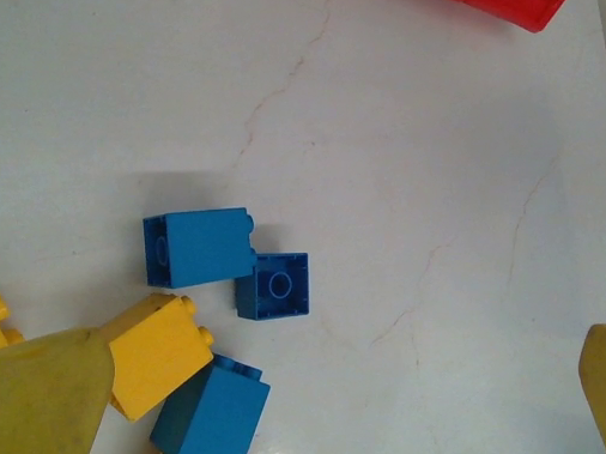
**Question:** Would moving the gripper leftward in the image take it from the yellow brick near 159,346 toward the blue brick near 277,292?
**Answer:** no

**Question:** Suppose the yellow brick near 159,346 was accidentally set down in the blue brick near 277,292's spot. To return it, should it go left or right in this view?
**Answer:** left

**Question:** Would it be wrong to say the blue lego near 199,247 is in the left half of the picture?
**Answer:** no

